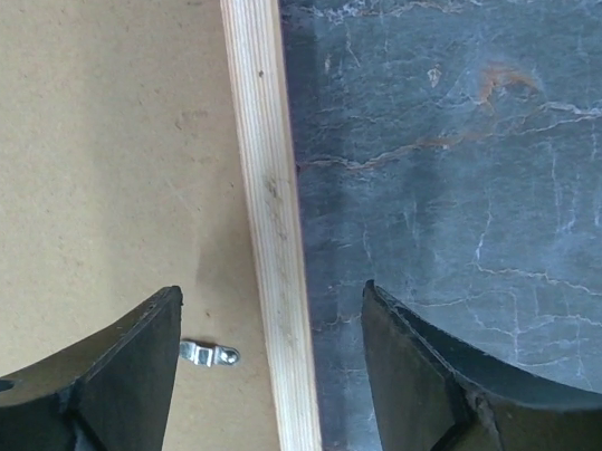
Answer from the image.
**Question:** need to line the fingers up with the small metal clip, which way, left or right?
**Answer:** left

